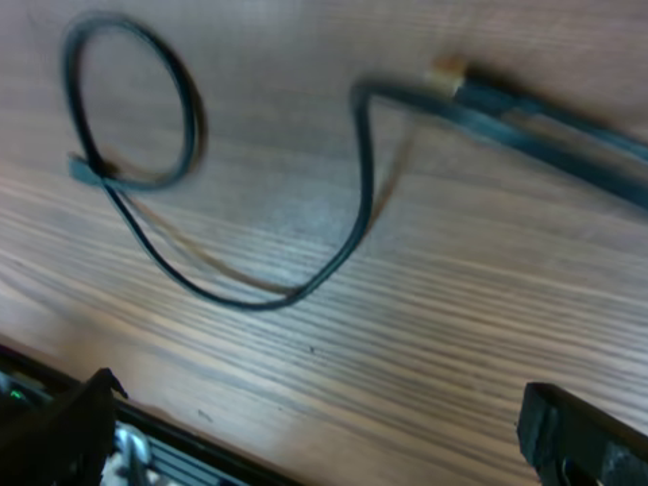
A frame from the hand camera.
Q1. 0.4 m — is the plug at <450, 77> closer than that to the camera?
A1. Yes.

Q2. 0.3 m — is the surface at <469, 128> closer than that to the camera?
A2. Yes.

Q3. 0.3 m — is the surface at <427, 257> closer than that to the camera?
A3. Yes.

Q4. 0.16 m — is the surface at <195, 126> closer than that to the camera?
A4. No.

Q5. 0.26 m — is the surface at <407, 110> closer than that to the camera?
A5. Yes.

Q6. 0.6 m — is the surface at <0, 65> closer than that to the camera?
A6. Yes.

